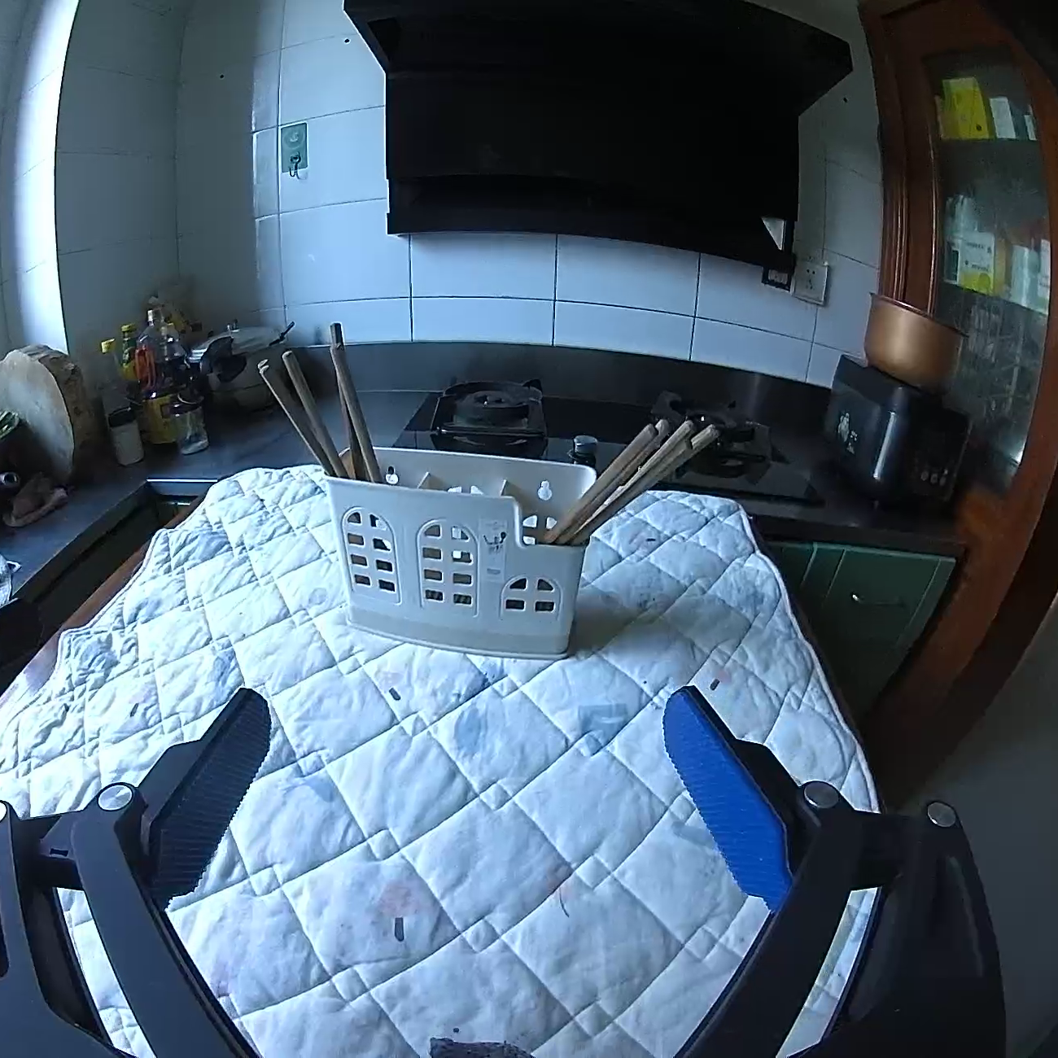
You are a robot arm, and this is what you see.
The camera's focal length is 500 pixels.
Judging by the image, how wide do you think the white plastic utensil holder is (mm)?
183 mm.

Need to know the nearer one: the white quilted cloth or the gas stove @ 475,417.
The white quilted cloth.

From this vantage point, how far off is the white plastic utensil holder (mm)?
357 mm.

